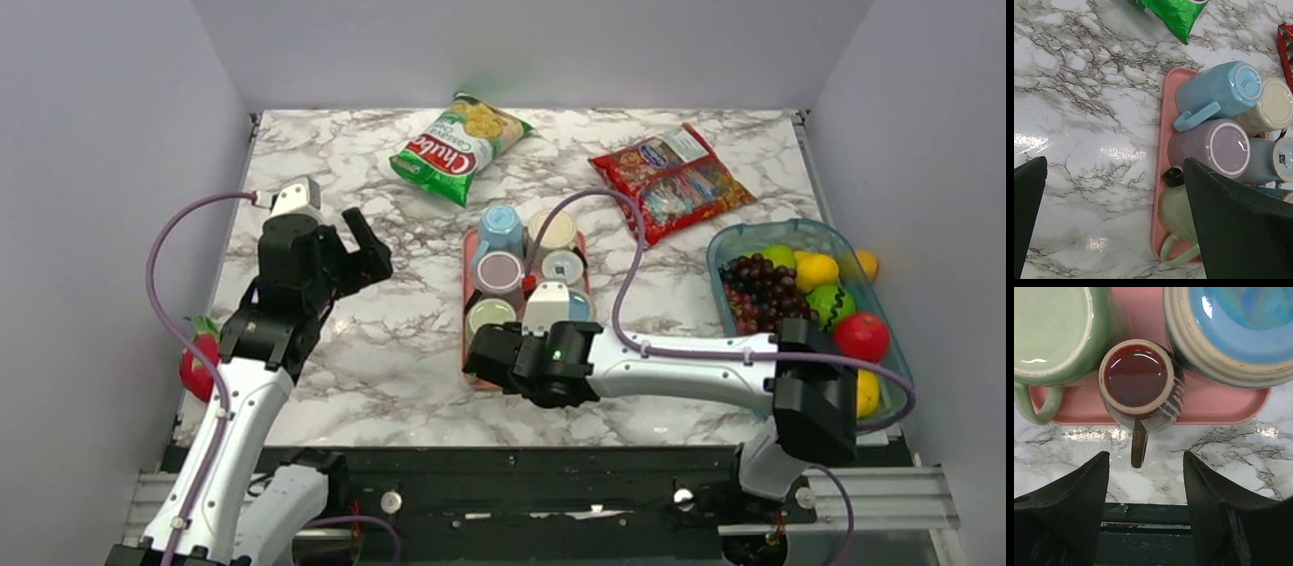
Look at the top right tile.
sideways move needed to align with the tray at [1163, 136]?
Right 6.8 cm

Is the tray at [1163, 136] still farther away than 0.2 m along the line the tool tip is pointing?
No

